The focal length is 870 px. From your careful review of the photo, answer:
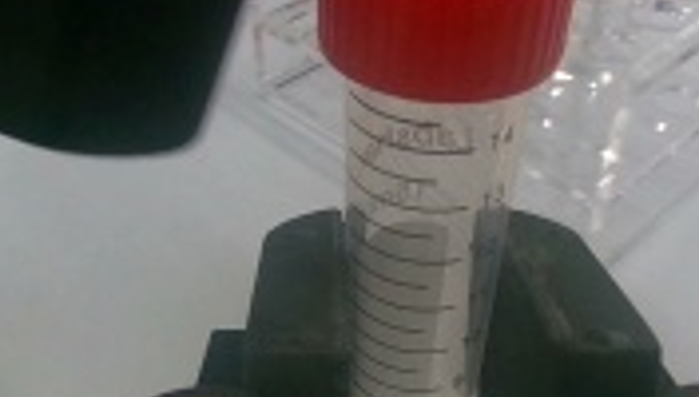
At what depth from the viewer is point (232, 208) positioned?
293mm

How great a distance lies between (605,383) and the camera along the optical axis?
2.78 inches

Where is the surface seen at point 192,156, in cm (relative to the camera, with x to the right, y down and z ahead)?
(-5.7, -1.5, 31.7)

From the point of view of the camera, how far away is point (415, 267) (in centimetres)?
7.4

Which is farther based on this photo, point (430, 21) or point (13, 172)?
point (13, 172)

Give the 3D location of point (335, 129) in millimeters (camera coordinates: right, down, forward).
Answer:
(-5, -25, 330)

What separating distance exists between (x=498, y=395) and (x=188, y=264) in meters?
0.199

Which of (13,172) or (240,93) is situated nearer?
(13,172)

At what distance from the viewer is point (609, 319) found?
0.242 ft

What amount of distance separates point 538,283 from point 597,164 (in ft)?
0.568

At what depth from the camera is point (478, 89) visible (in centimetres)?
6.1

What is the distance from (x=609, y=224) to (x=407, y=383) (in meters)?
0.200

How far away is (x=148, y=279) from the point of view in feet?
0.876

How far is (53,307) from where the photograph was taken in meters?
0.258

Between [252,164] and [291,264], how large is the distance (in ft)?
0.763

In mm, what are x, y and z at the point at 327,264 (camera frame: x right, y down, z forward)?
(-2, 6, 82)

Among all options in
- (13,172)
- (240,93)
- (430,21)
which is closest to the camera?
(430,21)

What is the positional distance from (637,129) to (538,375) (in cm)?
17.8

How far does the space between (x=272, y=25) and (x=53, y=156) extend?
0.305ft

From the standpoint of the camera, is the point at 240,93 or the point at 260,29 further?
the point at 240,93

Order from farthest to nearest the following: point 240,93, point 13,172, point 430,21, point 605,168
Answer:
1. point 240,93
2. point 13,172
3. point 605,168
4. point 430,21

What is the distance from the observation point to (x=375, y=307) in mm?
79

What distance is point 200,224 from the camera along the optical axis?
28.7 cm
